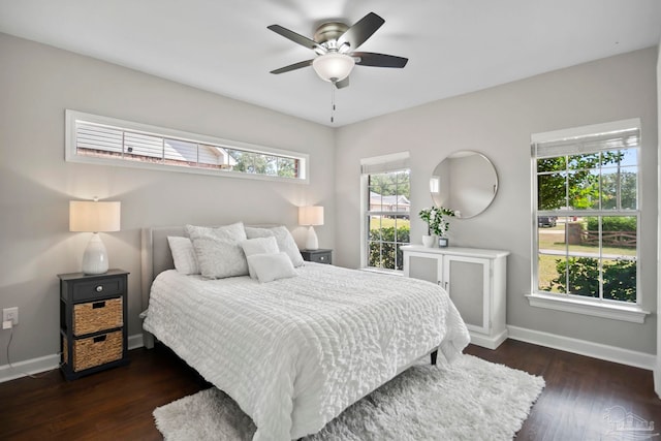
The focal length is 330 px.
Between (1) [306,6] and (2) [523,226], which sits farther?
(2) [523,226]

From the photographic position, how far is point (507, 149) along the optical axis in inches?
141

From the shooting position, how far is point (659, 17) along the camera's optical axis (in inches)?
93.6

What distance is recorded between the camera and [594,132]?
3061 millimetres

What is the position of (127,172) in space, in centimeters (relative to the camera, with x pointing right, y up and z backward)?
(-197, 46, -323)

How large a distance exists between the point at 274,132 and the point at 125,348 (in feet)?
9.82

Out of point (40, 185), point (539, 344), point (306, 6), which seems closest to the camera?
point (306, 6)

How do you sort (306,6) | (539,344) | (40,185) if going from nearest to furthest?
(306,6) → (40,185) → (539,344)

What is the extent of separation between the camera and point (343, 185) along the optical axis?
525 centimetres

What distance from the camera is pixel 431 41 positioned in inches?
107

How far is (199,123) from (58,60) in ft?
4.19

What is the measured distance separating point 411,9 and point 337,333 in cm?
220

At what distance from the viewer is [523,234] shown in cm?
349

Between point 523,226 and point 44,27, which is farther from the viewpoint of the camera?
point 523,226

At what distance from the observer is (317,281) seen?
2.85 meters

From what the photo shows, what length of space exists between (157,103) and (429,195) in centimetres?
328

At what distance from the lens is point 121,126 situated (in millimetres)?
3172

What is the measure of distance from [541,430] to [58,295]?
3773 millimetres

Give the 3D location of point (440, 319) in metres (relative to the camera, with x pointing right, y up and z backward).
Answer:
(0.86, -0.78, -2.60)

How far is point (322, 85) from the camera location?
362 cm

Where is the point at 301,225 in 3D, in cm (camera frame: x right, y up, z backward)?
(-43, -7, -480)

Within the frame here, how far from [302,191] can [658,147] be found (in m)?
3.74

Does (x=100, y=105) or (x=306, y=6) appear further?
(x=100, y=105)
